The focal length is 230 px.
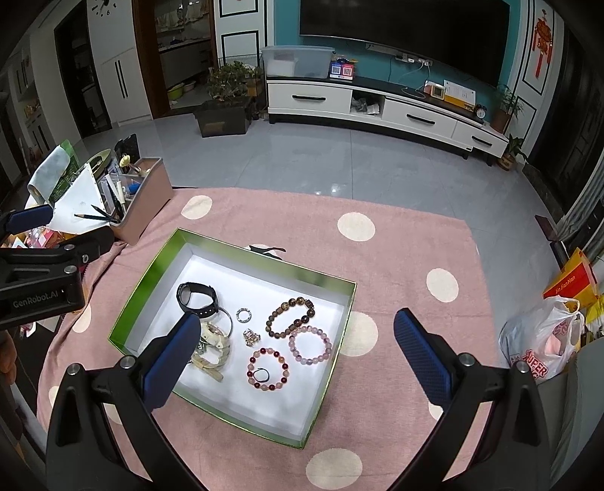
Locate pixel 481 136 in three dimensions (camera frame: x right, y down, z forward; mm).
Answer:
(1492, -884, 1299)

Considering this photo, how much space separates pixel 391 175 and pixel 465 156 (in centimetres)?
93.9

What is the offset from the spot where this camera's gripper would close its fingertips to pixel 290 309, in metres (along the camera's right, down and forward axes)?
(-0.013, 0.057, 0.202)

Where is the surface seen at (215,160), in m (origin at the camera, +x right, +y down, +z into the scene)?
(-0.534, -0.544, 1.355)

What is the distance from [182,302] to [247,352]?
12.1 cm

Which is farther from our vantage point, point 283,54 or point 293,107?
point 293,107

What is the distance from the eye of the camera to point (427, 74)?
1275 millimetres

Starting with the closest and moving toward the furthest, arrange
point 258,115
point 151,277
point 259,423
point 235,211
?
point 259,423
point 151,277
point 235,211
point 258,115

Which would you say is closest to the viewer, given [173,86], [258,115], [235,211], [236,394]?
[236,394]

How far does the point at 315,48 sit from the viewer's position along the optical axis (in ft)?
3.798

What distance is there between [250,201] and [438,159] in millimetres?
1635

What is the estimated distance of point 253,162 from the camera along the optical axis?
1.330 metres

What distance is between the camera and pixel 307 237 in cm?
41.5

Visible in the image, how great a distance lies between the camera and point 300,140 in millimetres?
1496

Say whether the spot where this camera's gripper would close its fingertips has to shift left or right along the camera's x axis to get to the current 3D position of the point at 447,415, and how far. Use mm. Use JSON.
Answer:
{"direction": "right", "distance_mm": 40}

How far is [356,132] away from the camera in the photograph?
1.592 meters

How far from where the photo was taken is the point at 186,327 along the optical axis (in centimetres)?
9.2

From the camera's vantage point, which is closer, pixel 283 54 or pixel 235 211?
pixel 235 211

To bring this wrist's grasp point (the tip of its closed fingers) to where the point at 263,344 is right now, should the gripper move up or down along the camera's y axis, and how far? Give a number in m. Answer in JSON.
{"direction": "down", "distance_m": 0.100}

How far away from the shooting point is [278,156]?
1.371 m

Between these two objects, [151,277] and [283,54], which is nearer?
[151,277]

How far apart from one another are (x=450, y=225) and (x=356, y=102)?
142.5 centimetres

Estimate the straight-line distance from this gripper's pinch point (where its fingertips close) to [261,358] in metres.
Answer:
0.202

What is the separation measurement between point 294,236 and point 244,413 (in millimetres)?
301

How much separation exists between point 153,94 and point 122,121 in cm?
63.9

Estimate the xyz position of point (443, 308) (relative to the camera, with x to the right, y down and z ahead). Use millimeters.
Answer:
(245, 106, 328)

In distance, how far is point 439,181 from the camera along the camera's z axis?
4.276 ft
